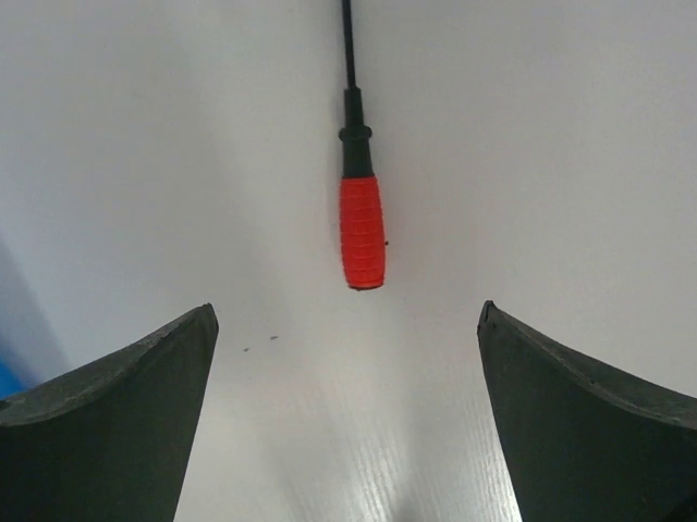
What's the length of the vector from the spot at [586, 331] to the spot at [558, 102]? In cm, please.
I'd say 13 cm.
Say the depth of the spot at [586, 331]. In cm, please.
About 26 cm from the camera.
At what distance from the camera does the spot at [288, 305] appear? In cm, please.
I'd say 26 cm.
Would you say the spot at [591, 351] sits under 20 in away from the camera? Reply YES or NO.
YES
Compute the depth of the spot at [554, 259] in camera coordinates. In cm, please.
The depth is 25 cm.
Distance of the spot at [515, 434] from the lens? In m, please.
It's 0.12 m away.
